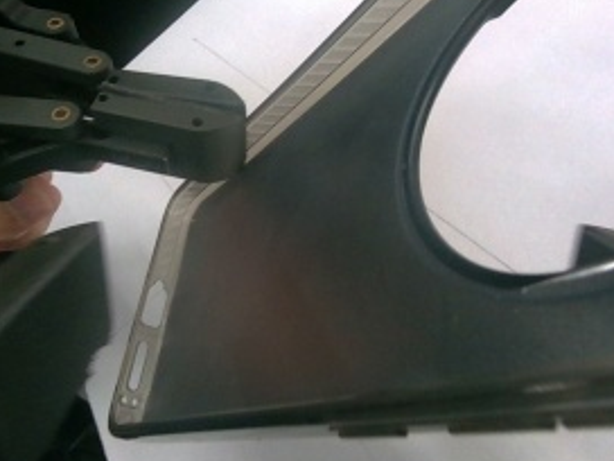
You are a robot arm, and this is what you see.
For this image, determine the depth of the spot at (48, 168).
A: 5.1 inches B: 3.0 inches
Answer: A: 5.1 inches
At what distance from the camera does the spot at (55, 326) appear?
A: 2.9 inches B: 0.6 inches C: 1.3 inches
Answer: A: 2.9 inches
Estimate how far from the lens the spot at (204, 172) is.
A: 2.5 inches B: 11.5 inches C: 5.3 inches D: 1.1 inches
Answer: C: 5.3 inches
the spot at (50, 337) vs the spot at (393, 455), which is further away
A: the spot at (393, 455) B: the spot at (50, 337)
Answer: A: the spot at (393, 455)
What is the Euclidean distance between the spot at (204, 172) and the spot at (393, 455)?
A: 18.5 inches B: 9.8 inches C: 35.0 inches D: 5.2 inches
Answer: D: 5.2 inches
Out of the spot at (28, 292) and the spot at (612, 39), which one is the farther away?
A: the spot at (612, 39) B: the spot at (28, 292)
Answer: A: the spot at (612, 39)
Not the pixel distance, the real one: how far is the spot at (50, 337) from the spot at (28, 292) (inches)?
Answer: 0.3 inches
